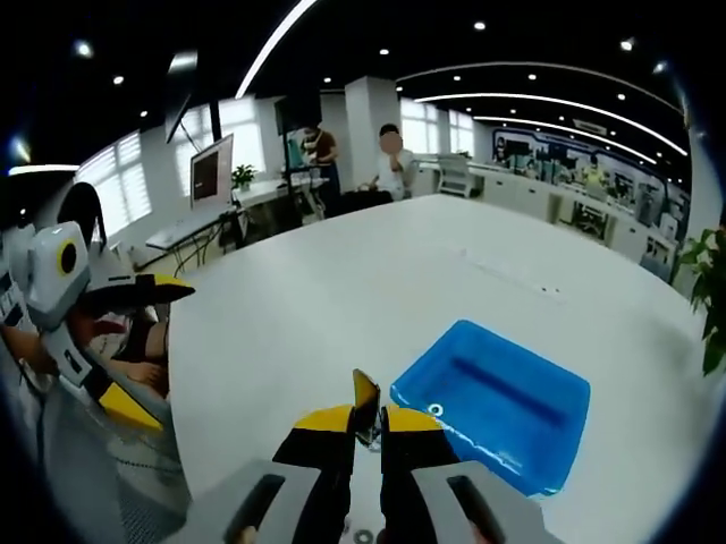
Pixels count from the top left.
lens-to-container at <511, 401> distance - 0.20 m
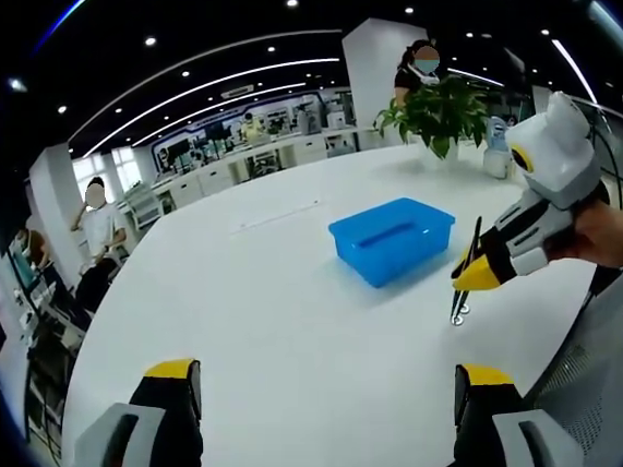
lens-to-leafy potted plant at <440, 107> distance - 0.51 m
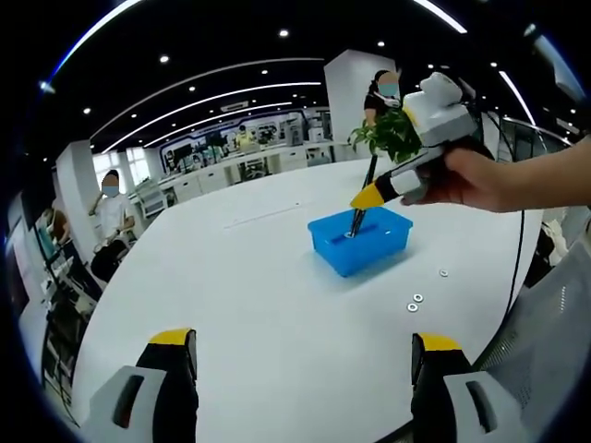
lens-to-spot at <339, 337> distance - 0.21 m
